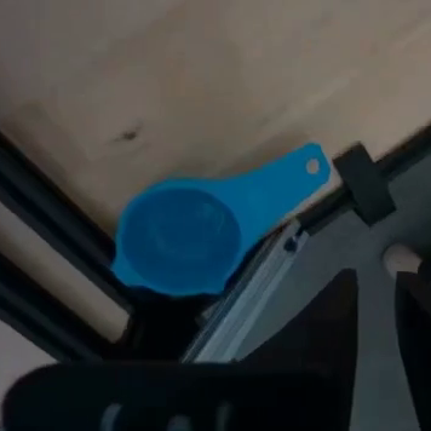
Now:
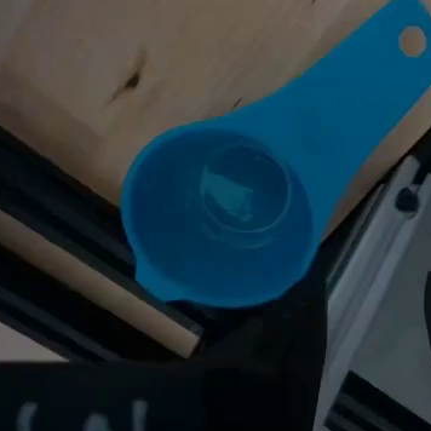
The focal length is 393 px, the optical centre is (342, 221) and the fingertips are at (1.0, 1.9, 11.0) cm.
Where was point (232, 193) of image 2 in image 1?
[188, 225]
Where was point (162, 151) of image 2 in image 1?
[163, 193]
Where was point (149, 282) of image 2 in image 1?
[122, 271]
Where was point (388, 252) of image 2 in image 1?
[276, 273]
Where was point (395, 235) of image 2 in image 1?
[281, 264]
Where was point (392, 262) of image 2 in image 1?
[277, 280]
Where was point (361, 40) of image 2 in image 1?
[287, 161]
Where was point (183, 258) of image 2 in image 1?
[145, 259]
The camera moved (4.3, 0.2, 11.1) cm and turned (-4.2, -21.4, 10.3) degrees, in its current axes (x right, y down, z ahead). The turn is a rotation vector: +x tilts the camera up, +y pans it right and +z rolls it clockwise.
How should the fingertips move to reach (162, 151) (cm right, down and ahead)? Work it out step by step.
Match in image 1: (163, 193)
Lens distortion: small
Without the rotation = (163, 193) rotated by (4.2, 21.4, -10.3) degrees = (315, 185)
Parallax in x = 315 − 162 = 153 px
Pixels from centre = 315 − 342 = -27 px
Depth = (focal length × move right − pixels from centre × move ahead) ÷ parallax = (393 × 4.3 − (-27) × 11.1) ÷ 153 = (1689.9 − (-299.7)) ÷ 153 = 1989.6 ÷ 153 = 13.0 cm
Right of the camera = (x − centre x) × depth ÷ focal length = (162 − 342) × 13.0 ÷ 393 = -6.0 cm
Down from the camera = (y − centre y) × depth ÷ focal length = (151 − 221) × 13.0 ÷ 393 = -2.3 cm
Offset = (right, down, depth) − fingertips = (-6.0, -2.3, 13.0) − (1.0, 1.9, 11.0) = (-7.0, -4.2, 2.0) cm
Is that point where the fingertips would close? no
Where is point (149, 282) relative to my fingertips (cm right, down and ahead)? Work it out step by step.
Match in image 1: (122, 271)
Lens distortion: small
Without the rotation = (122, 271) rotated by (4.2, 21.4, -10.3) degrees = (296, 259)
Parallax in x = 296 − 149 = 147 px
Pixels from centre = 296 − 342 = -46 px
Depth = (focal length × move right − pixels from centre × move ahead) ÷ parallax = (393 × 4.3 − (-46) × 11.1) ÷ 147 = (1689.9 − (-510.6)) ÷ 147 = 2200.5 ÷ 147 = 15.0 cm
Right of the camera = (x − centre x) × depth ÷ focal length = (149 − 342) × 15.0 ÷ 393 = -7.4 cm
Down from the camera = (y − centre y) × depth ÷ focal length = (282 − 221) × 15.0 ÷ 393 = 2.3 cm
Offset = (right, down, depth) − fingertips = (-7.4, 2.3, 15.0) − (1.0, 1.9, 11.0) = (-8.4, 0.4, 4.0) cm
Is that point where the fingertips would close? no
